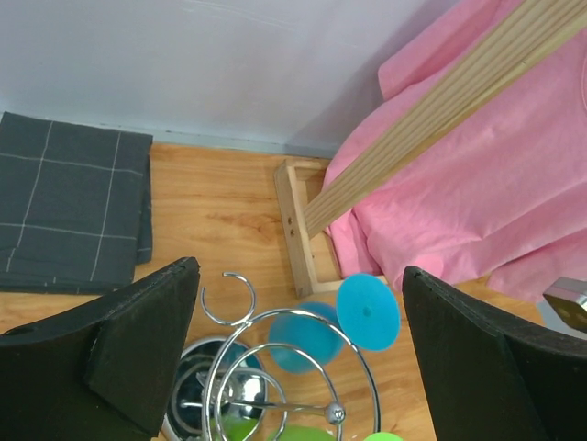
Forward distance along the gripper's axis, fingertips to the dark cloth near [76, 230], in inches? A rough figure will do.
about 8 inches
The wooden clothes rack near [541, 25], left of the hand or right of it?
right
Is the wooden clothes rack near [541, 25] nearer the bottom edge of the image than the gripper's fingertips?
no
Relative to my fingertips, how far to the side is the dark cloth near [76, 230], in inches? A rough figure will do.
11 inches left
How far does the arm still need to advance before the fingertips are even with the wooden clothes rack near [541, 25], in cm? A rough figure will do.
about 21 centimeters
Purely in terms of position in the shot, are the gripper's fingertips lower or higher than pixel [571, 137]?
lower
